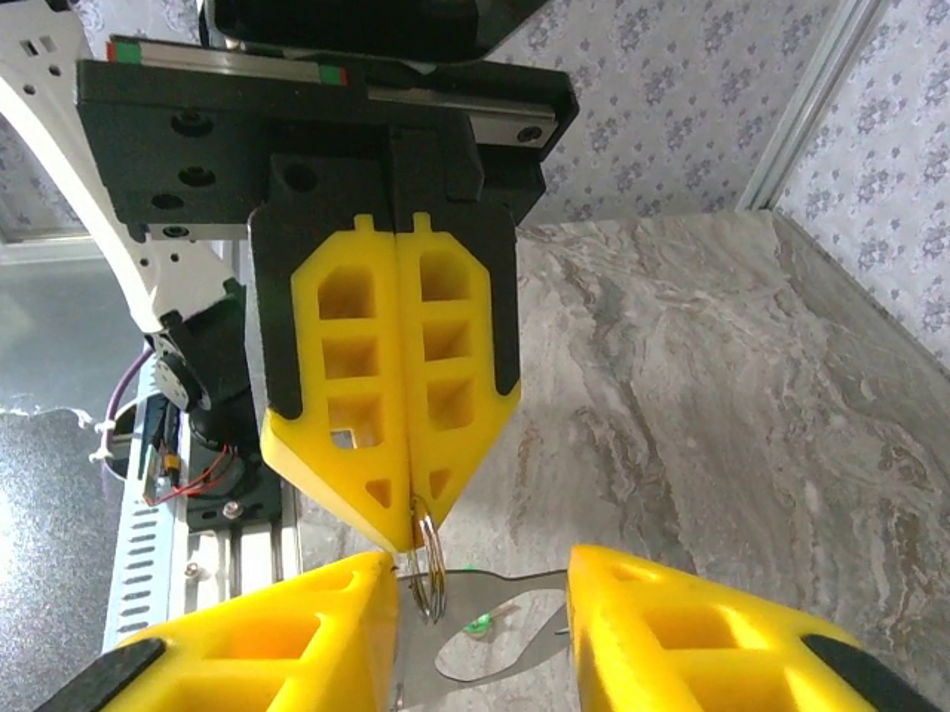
Input: Scanning the photo from its right edge to its left, does the centre come before or after the black carriage seen at (192, 163)?
Output: before
Input: If the camera turned away from the black carriage seen at (192, 163) by mistake, from which edge of the view would the black carriage seen at (192, 163) leave, left or right?
Output: left
Input: Is it true that the silver rail seen at (267, 66) is anywhere but the left half of the image?
Output: no
